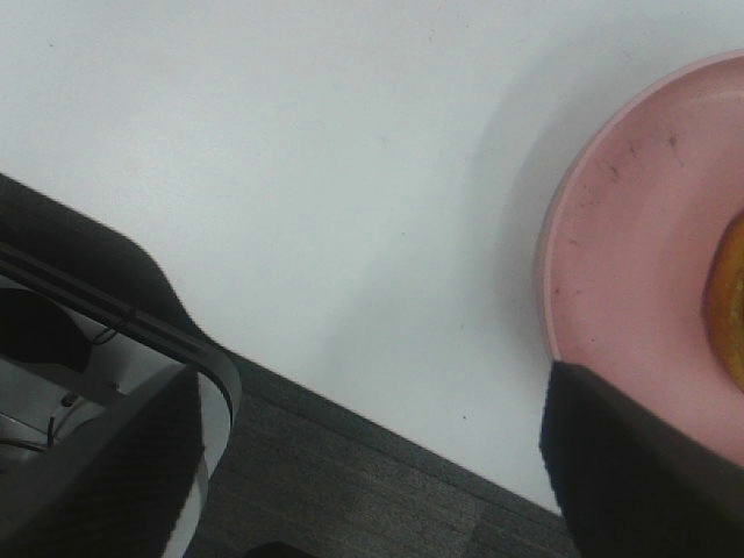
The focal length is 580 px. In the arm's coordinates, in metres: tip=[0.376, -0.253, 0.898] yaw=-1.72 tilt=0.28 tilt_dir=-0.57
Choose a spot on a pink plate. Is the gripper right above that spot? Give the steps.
Pink plate: at (628, 244)
Where the gripper would land: (326, 290)
Gap right in the image ≈ 0.140 m
Gap up in the image ≈ 0.022 m
Image right, in the arm's axes = (cos(yaw), sin(yaw)) = (cos(-1.72), sin(-1.72)) = (-0.149, -0.989)
Image up, in the arm's axes = (-sin(yaw), cos(yaw)) = (0.989, -0.149)
Move = gap right × image right + gap up × image up = 0.140 × (-0.149, -0.989) + 0.022 × (0.989, -0.149) = (0.001, -0.142) m
Target = tip + move = (0.376, -0.253) + (0.001, -0.142) = (0.377, -0.395) m
Length of the move = √(0.001² + (-0.142)²) = 0.142 m
Lined up (within 0.02 m)? 0.142 ≥ 0.02, so no
